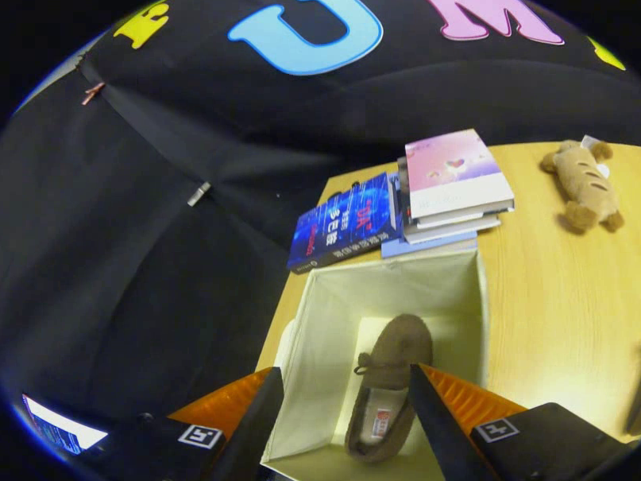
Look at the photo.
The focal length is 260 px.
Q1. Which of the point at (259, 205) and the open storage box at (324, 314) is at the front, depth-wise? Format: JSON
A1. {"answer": "open storage box at (324, 314)"}

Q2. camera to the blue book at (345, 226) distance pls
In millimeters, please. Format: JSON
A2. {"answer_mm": 498}

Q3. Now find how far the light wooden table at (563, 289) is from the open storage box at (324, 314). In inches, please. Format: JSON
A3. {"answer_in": 13.5}

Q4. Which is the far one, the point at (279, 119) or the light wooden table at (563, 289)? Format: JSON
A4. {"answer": "point at (279, 119)"}

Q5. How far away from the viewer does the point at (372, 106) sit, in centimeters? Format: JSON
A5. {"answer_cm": 57.4}

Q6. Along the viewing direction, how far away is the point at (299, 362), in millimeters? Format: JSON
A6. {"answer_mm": 253}

